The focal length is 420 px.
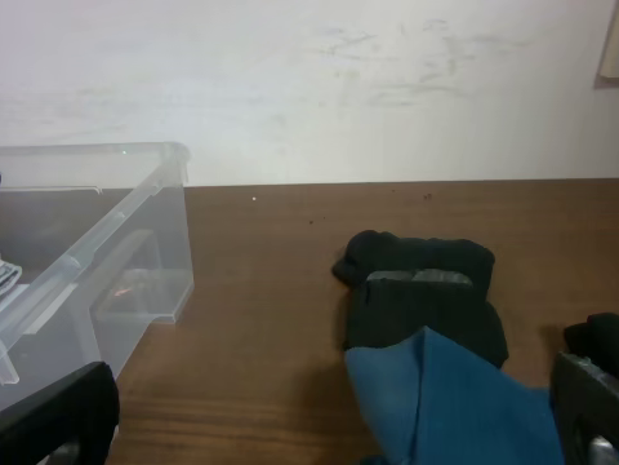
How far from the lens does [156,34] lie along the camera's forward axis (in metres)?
0.53

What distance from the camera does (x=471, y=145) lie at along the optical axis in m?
0.58

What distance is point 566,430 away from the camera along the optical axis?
0.265 ft

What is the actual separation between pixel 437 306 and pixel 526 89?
37.9 centimetres

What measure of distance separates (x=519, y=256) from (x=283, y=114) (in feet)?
1.14

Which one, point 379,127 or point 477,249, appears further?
point 379,127

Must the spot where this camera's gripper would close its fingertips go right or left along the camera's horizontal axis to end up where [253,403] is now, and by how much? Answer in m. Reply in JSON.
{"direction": "left", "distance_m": 0.041}

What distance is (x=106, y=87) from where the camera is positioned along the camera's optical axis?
1.878 ft

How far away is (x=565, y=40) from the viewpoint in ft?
1.66

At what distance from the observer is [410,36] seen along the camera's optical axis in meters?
0.52

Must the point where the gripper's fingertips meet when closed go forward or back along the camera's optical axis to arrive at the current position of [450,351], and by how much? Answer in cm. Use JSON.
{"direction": "forward", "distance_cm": 12.8}

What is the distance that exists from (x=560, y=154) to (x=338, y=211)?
1.076 feet

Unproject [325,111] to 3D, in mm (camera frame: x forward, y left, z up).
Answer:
(572, -22, 165)

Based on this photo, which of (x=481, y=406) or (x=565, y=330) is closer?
(x=481, y=406)

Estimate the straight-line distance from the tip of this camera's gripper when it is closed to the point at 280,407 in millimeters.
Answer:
217

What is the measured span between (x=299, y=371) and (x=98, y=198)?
10.08 inches

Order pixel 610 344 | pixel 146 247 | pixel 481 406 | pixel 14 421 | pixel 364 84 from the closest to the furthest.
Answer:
pixel 14 421 → pixel 481 406 → pixel 610 344 → pixel 146 247 → pixel 364 84

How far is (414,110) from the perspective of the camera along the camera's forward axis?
0.56 m

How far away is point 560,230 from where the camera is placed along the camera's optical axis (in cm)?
48.2

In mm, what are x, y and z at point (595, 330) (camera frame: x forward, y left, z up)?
(286, -199, -68)

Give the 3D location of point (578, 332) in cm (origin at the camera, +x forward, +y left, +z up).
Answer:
(31.0, -20.2, -7.5)

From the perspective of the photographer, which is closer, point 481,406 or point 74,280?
point 481,406

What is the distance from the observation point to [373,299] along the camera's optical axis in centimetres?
33.3

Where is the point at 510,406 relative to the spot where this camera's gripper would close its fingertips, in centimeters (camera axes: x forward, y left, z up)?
(10.6, -9.7, -5.0)

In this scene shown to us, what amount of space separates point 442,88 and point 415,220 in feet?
0.59

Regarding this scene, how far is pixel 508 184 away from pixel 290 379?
1.483 ft

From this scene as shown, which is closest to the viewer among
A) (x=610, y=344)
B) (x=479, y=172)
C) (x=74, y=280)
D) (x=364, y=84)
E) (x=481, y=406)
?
(x=481, y=406)
